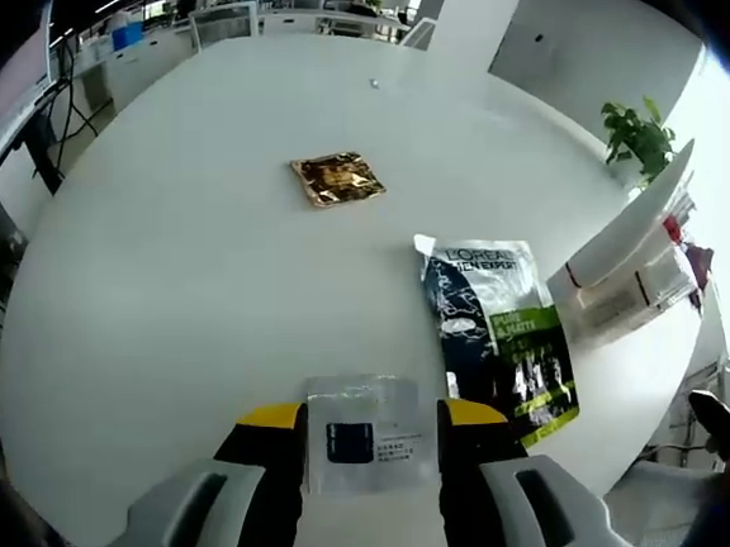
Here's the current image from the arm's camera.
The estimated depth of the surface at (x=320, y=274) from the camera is 162 millimeters.
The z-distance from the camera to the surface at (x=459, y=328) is 156 millimeters.
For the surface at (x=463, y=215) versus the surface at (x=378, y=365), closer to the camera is the surface at (x=378, y=365).
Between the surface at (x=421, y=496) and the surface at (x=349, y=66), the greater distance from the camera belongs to the surface at (x=349, y=66).
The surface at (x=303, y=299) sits 151 millimeters from the camera.
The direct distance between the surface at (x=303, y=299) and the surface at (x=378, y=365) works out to 56 millimeters.
